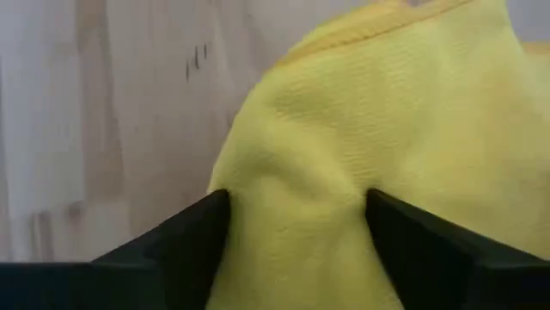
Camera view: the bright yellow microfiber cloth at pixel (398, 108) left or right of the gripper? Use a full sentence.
From the hand's current position, the bright yellow microfiber cloth at pixel (398, 108) is to the right.
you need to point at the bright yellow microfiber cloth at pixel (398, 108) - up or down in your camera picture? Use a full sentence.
Per the wrist feed, pointing the jaws at the bright yellow microfiber cloth at pixel (398, 108) needs a move up.
